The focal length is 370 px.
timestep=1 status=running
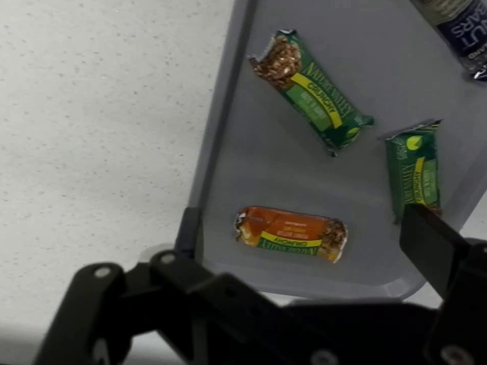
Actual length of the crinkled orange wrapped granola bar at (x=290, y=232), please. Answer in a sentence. A ruler laid along the crinkled orange wrapped granola bar at (x=290, y=232) would read about 4.9 in.
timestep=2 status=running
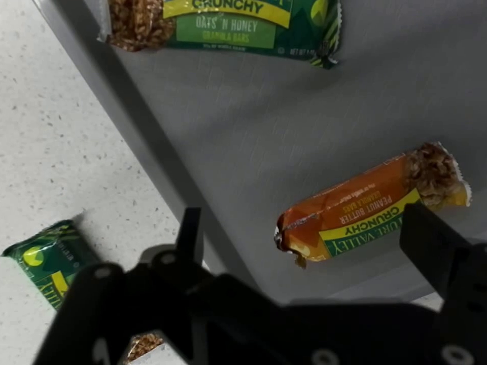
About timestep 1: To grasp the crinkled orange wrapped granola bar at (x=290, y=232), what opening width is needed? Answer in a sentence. For the crinkled orange wrapped granola bar at (x=290, y=232), the width is 1.7 in.
